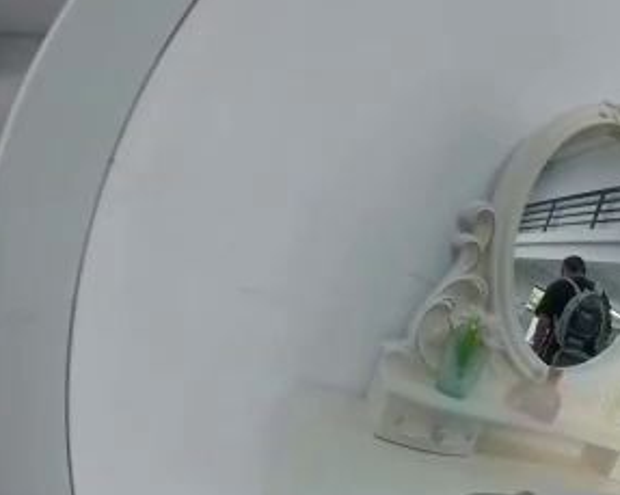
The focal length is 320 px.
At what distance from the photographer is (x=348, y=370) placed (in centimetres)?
60.0

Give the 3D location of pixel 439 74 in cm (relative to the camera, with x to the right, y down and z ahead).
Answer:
(22.1, -35.3, 61.1)

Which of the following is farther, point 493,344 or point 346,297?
point 346,297

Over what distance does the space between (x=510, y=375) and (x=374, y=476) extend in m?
0.36

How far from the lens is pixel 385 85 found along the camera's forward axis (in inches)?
24.57

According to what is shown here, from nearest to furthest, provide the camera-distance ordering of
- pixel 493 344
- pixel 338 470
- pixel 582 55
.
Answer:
pixel 338 470 → pixel 493 344 → pixel 582 55

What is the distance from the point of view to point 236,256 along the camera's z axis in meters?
0.64

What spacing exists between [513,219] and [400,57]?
38.5 centimetres

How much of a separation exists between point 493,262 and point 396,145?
283mm

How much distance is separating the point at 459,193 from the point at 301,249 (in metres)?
0.31

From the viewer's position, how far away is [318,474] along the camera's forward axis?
327mm

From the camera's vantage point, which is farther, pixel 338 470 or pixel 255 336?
pixel 255 336

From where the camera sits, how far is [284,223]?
63.4cm

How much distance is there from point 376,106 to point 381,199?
0.583 feet

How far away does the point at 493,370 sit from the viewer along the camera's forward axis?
20.41 inches

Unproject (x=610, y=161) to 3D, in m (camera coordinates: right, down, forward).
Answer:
(0.628, -0.250, 0.542)

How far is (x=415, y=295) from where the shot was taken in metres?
0.60

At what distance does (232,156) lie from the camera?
2.146 ft

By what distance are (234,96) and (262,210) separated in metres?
0.23

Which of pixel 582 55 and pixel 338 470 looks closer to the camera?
pixel 338 470

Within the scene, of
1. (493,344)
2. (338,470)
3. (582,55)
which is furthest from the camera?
(582,55)

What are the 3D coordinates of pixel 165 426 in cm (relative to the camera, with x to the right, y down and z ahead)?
(-32.4, 33.7, 64.3)

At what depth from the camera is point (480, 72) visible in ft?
1.96
